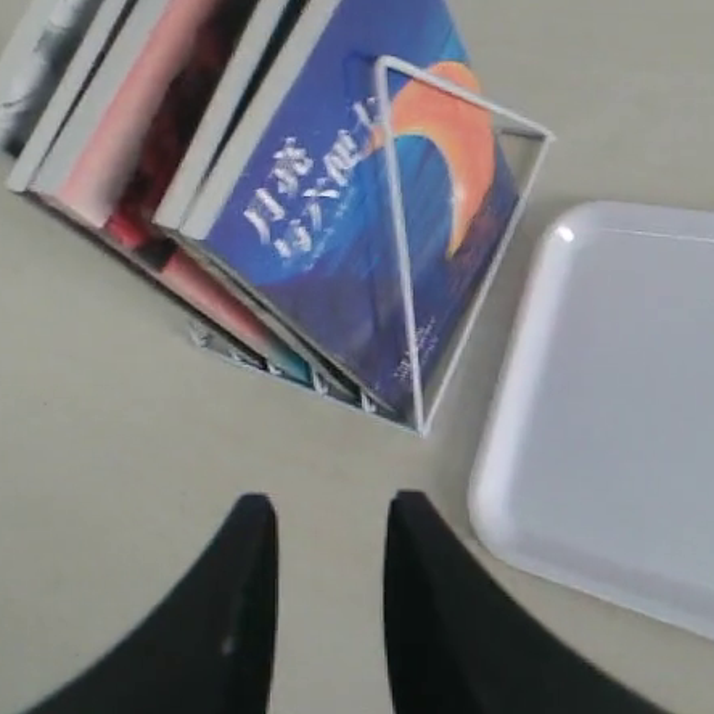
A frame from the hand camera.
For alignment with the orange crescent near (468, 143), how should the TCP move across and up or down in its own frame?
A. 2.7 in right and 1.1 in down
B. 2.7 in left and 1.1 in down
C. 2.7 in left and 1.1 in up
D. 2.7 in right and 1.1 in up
D.

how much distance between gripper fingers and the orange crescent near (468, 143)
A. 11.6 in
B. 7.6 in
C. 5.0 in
A.

